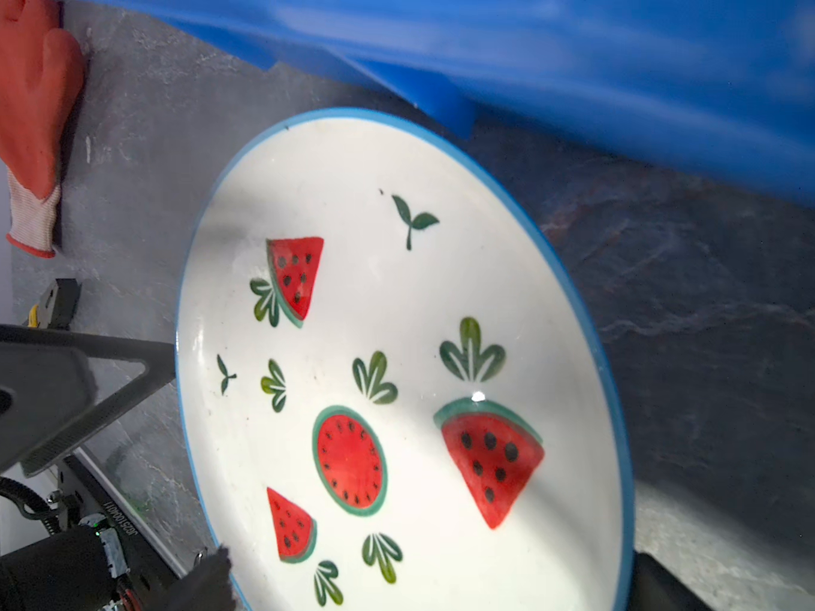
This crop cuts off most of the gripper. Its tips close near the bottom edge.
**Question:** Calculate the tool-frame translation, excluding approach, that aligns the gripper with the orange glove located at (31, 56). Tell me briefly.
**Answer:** Roughly 0.270 meters to the left and 0.129 meters up.

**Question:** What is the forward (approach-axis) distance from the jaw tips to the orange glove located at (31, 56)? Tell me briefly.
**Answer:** 0.274 meters.

